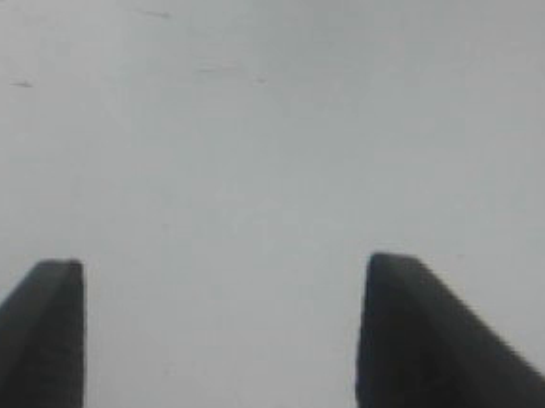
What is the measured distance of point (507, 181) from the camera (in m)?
0.296

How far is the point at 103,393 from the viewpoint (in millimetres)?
304

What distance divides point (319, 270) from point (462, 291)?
0.149 ft

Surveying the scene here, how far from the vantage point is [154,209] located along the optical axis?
28.7 cm

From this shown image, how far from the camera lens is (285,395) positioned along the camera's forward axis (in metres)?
0.311

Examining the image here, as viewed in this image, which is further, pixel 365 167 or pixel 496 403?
pixel 365 167

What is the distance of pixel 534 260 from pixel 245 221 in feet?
0.299

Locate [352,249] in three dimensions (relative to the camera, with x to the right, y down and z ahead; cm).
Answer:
(2.4, 1.4, 29.8)

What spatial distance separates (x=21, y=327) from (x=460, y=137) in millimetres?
213

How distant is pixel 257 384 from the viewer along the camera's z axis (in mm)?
308

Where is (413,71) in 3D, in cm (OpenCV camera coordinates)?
(4.2, -4.0, 28.2)

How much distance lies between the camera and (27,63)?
270mm

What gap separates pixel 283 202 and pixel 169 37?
6.1 centimetres

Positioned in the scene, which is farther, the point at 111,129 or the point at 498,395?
the point at 111,129

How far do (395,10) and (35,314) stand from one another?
19.8cm

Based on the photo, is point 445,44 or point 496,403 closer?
point 496,403

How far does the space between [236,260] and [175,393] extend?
0.155ft

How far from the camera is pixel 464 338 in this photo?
0.322ft

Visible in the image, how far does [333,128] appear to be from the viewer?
0.937 feet

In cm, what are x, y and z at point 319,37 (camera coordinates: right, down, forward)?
(1.4, -4.9, 27.6)

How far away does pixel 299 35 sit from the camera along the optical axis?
10.85 inches
